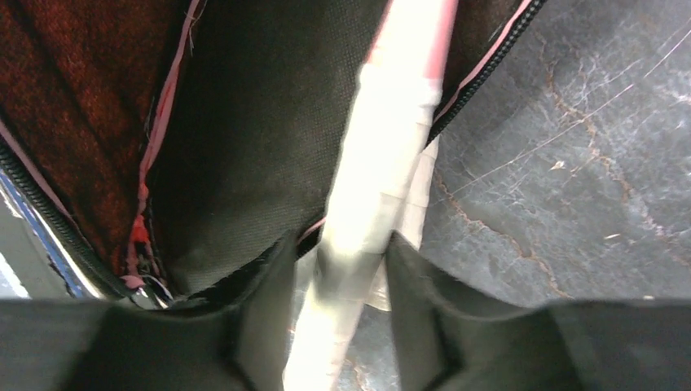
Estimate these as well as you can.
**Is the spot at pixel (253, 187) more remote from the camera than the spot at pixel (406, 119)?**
Yes.

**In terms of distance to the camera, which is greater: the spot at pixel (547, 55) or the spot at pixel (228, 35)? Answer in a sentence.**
The spot at pixel (228, 35) is the more distant one.

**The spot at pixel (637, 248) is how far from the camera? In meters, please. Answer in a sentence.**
The depth is 0.152 m.

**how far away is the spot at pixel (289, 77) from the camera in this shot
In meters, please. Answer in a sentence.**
The depth is 0.179 m.

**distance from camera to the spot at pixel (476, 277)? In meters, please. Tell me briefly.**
0.176 m, roughly.

